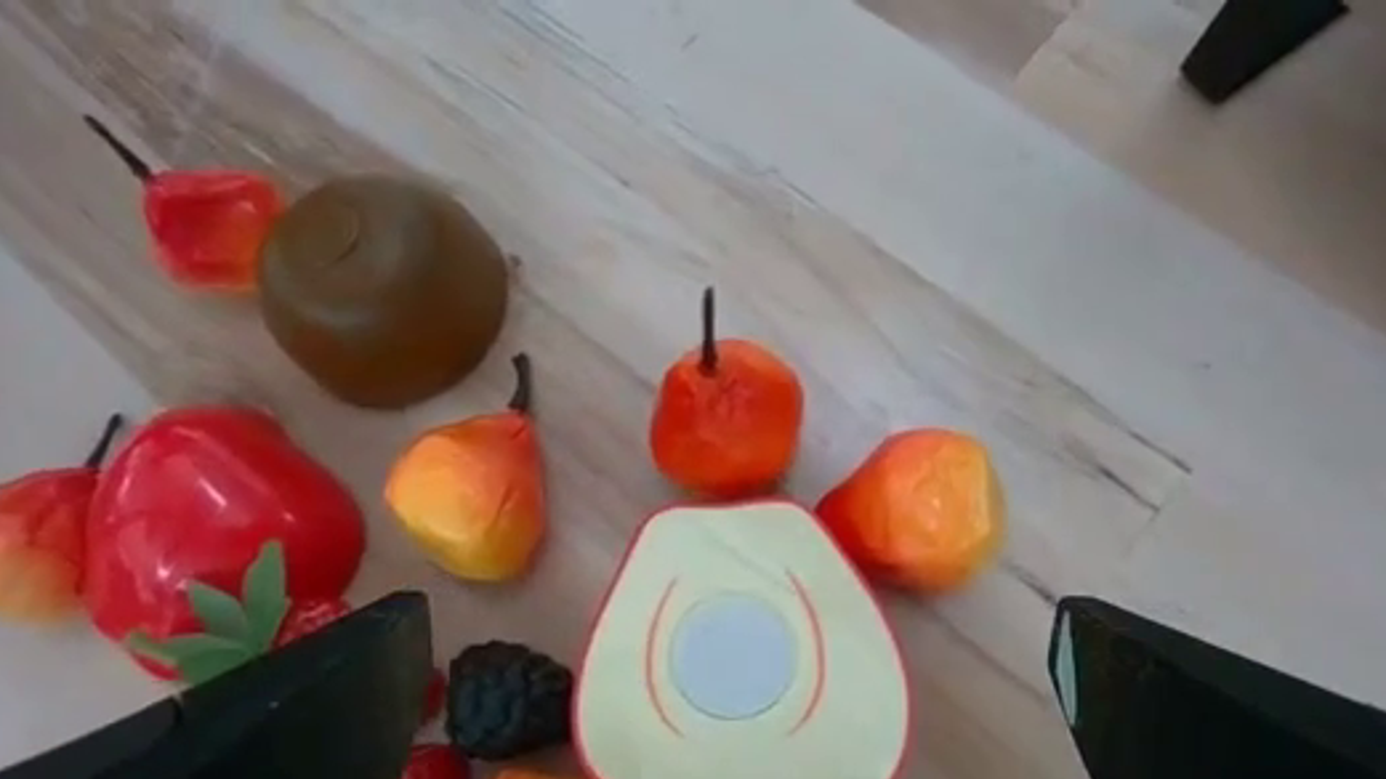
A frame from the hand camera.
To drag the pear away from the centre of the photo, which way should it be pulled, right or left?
Left

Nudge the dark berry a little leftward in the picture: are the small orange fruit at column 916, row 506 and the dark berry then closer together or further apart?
Further apart

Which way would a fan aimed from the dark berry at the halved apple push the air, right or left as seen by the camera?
Right

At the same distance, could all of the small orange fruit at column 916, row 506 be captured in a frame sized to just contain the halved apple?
Yes

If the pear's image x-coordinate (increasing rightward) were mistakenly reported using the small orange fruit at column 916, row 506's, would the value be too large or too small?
Too large

